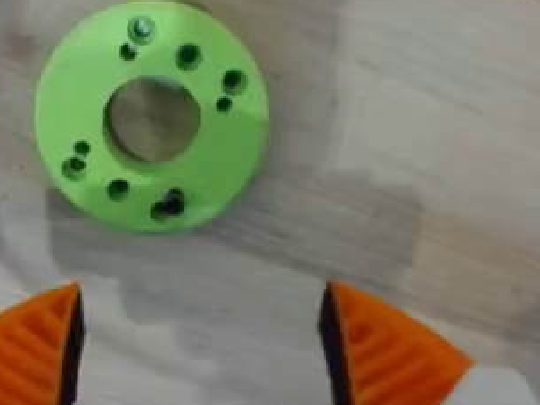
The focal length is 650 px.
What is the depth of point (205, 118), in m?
0.244
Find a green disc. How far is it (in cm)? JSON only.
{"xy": [154, 38], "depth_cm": 23.2}
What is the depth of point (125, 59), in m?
0.235
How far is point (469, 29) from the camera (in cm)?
25.5
